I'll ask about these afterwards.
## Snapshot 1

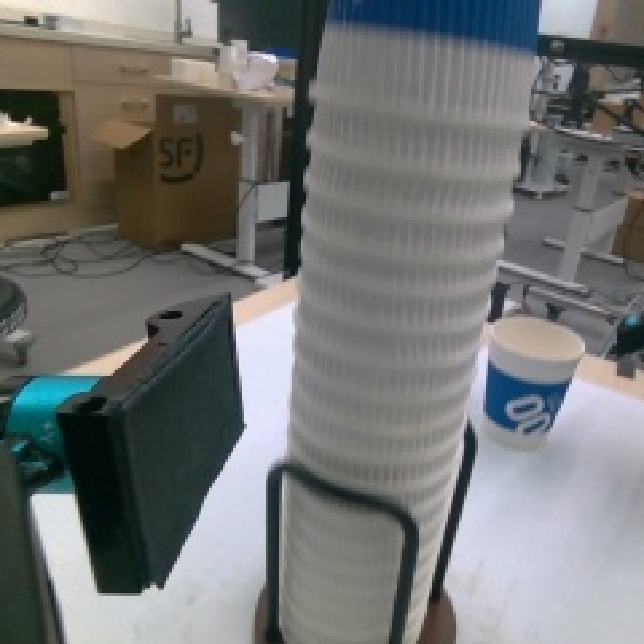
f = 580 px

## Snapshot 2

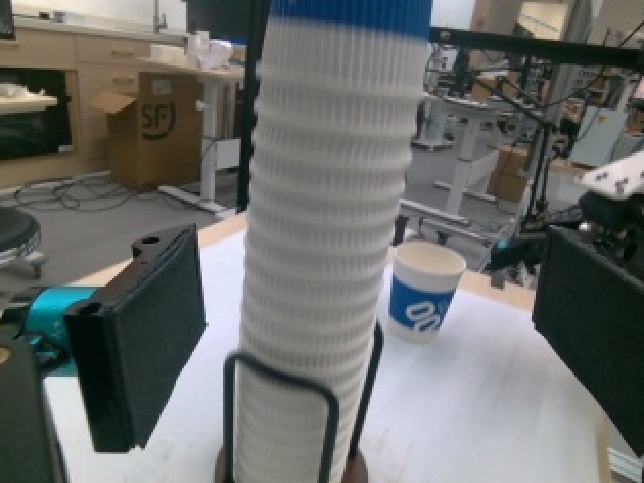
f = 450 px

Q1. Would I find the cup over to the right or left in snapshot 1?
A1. right

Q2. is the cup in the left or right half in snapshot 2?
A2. right

